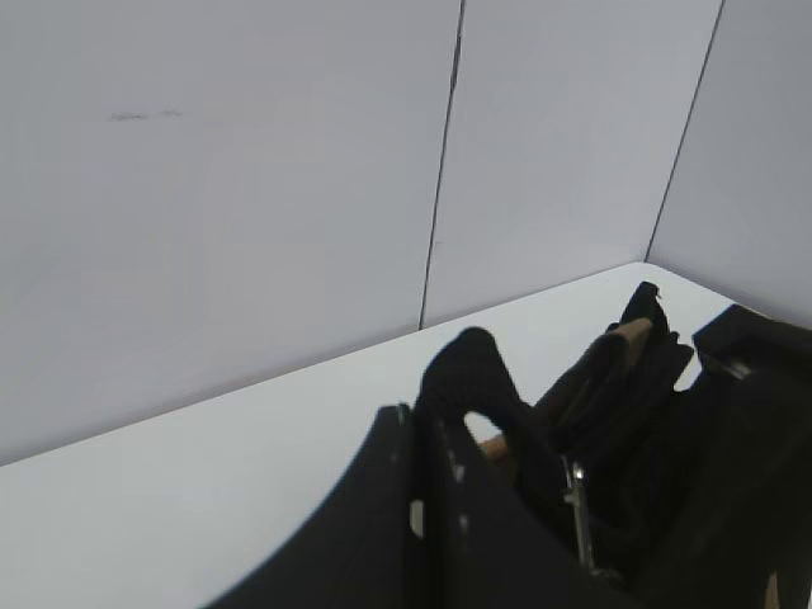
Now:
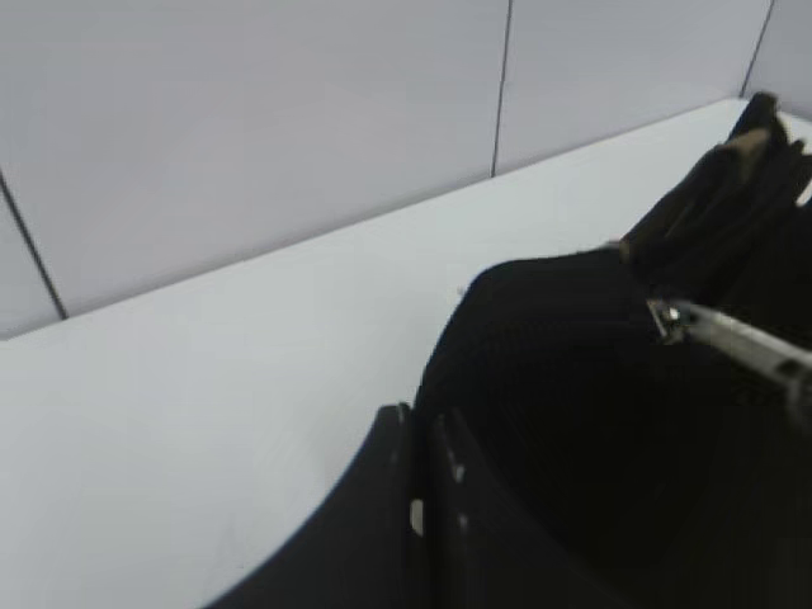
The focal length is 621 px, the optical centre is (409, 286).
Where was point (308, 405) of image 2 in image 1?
[219, 575]
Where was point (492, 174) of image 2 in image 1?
[420, 326]
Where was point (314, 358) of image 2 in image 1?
[229, 520]
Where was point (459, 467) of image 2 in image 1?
on the gripper
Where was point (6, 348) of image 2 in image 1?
out of view
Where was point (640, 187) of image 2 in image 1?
[556, 343]
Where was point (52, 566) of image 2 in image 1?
out of view
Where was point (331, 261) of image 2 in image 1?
[256, 413]
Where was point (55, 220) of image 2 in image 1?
out of view
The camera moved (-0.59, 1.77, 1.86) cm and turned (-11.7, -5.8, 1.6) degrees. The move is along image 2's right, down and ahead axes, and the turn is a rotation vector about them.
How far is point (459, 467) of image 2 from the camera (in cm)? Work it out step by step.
Same point in image 1: it moves with the camera, so can't triangulate
Depth by eye ≈ 9.3 cm
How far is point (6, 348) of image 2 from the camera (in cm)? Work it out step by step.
Same point in image 1: out of view, so can't triangulate
Depth by eye ≈ 39.2 cm
